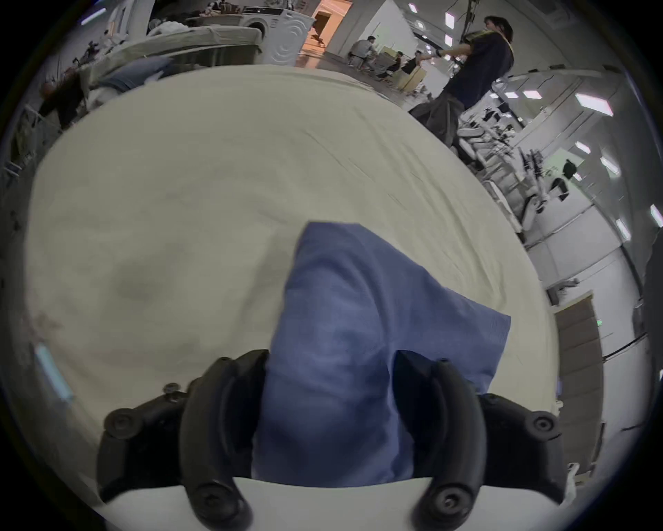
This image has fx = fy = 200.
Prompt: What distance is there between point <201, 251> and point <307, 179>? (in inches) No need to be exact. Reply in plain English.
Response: A string stretched from point <201, 251> to point <307, 179> would measure 5 inches.

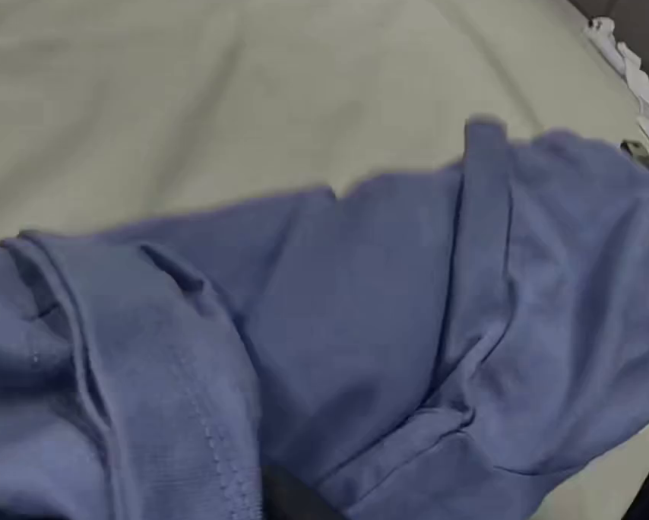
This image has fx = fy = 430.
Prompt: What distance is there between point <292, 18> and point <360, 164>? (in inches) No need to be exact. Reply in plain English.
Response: A string stretched from point <292, 18> to point <360, 164> would measure 5 inches.

